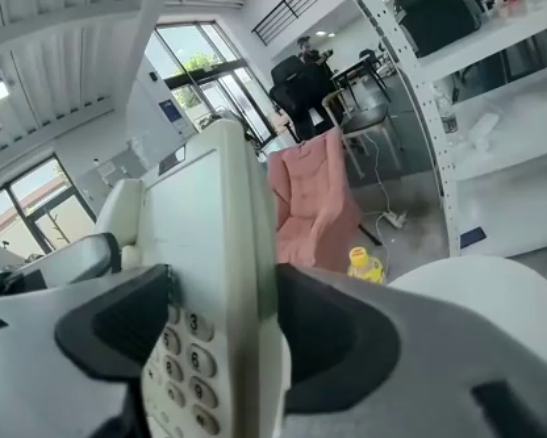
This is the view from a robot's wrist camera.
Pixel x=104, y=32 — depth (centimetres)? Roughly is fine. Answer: 93 cm from the camera.
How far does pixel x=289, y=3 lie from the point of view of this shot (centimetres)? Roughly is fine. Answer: About 404 cm from the camera.
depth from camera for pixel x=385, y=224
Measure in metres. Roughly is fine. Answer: Roughly 1.52 m.
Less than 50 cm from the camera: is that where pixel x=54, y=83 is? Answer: Nope
